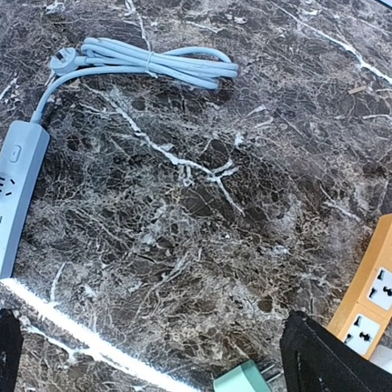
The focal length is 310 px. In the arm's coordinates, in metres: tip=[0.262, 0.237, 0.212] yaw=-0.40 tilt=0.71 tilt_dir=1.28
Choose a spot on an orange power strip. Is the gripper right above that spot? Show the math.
Orange power strip: pixel (382, 283)
Going straight down, the gripper lands at: (174, 282)
Error right in the picture ≈ 0.206 m
Error up in the picture ≈ -0.016 m
Picture right, in the arm's axes = (cos(yaw), sin(yaw)) = (cos(-0.40), sin(-0.40)) = (0.921, -0.389)
Picture up, in the arm's axes = (-sin(yaw), cos(yaw)) = (0.389, 0.921)
Move = error right · picture right + error up · picture up = 0.206 · (0.921, -0.389) + (-0.016) · (0.389, 0.921) = (0.184, -0.095) m
Target = tip + move = (0.262, 0.237) + (0.184, -0.095) = (0.446, 0.142) m
Distance to move = √(0.184² + (-0.095)²) = 0.207 m
Lined up (within 0.02 m)? 0.207 ≥ 0.02, so no
